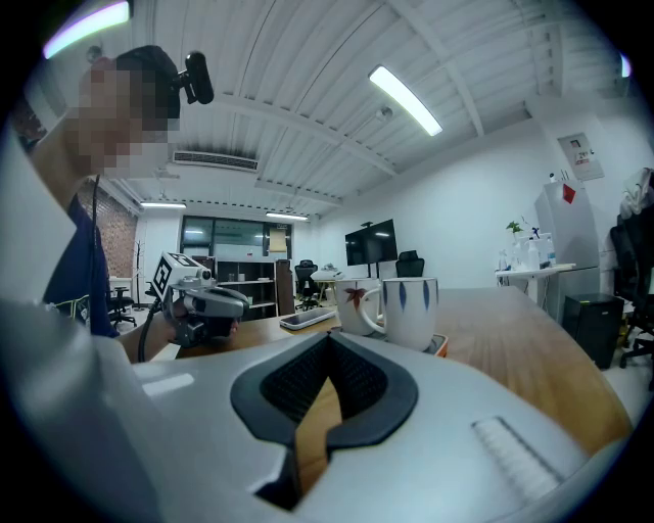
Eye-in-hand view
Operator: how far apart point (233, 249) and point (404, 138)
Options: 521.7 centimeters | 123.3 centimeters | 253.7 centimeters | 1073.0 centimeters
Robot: 521.7 centimeters
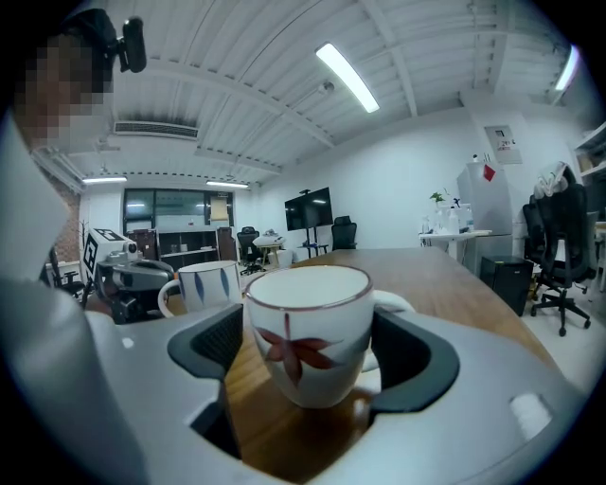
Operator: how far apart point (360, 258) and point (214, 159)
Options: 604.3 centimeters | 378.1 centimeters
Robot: 378.1 centimeters
